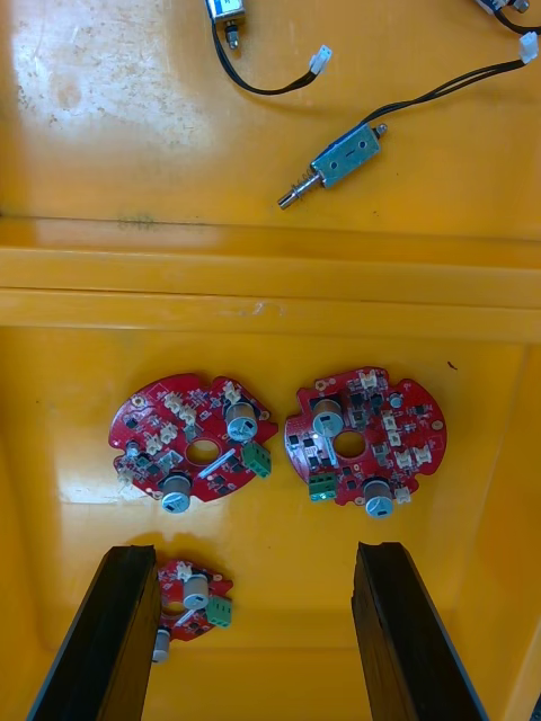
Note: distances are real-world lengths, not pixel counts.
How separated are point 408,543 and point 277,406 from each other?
141mm

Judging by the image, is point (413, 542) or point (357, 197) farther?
point (413, 542)

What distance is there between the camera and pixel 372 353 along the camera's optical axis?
0.808 feet

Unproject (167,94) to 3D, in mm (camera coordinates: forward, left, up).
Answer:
(199, 42, 116)

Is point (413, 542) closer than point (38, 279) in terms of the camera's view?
No

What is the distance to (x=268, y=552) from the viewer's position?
0.976ft

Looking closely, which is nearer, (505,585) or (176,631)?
(505,585)

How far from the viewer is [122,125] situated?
0.203 meters

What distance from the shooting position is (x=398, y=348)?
0.246 meters

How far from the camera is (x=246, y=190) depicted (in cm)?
21.5

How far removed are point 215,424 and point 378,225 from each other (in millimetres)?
137

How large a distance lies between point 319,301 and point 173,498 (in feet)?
0.489

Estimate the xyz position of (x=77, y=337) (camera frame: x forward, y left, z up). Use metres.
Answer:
(0.239, 0.099, 0.007)

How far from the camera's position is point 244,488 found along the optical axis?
0.277 meters

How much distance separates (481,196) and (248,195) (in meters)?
0.116

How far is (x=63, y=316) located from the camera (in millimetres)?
168

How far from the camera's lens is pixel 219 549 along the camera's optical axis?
29.5 cm

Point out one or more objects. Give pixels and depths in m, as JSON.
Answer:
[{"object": "circuit board", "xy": [187, 587], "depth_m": 0.280}, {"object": "round red circuit boards", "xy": [367, 439], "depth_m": 0.255}]
